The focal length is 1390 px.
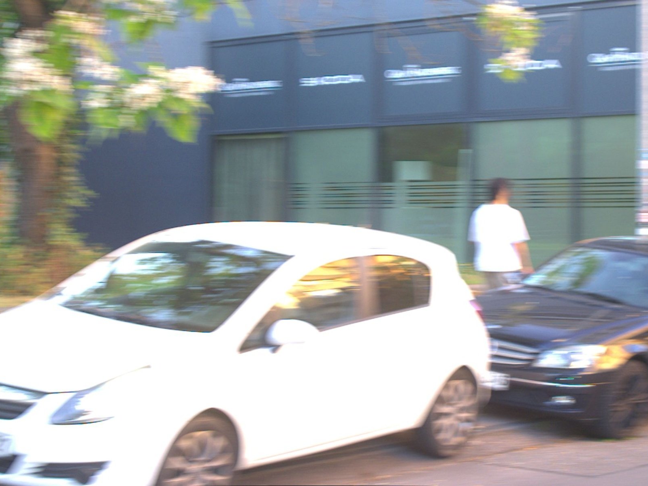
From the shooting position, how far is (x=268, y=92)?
23340mm

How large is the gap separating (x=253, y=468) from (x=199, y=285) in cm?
188

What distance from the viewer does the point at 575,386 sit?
10078 millimetres

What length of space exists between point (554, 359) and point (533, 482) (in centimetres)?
172

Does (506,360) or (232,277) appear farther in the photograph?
(506,360)

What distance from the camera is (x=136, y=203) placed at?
82.9ft

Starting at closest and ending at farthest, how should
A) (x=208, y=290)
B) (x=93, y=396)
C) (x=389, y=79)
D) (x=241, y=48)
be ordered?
(x=93, y=396) < (x=208, y=290) < (x=389, y=79) < (x=241, y=48)

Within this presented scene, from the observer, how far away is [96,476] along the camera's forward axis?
22.8ft

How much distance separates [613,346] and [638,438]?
731 millimetres

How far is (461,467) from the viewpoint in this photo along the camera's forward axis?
9.28 m

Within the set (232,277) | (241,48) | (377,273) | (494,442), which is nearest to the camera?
(232,277)

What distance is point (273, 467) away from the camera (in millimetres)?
7791

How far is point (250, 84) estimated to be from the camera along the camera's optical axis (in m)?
23.5

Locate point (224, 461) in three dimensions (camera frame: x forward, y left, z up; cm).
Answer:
(737, 53, -116)

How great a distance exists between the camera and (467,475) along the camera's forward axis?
8.98 m

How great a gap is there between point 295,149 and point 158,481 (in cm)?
2009

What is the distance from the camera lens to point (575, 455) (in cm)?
988

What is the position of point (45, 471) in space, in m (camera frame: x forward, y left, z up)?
(6.94, 1.40, -1.14)

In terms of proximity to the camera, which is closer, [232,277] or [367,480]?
[232,277]

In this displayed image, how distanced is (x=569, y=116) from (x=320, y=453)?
41.5ft

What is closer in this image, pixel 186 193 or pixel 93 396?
pixel 93 396

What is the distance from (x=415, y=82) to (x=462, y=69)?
0.83 meters

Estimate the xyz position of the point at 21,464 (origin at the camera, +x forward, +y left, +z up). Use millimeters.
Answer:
(7033, 1537, -1116)
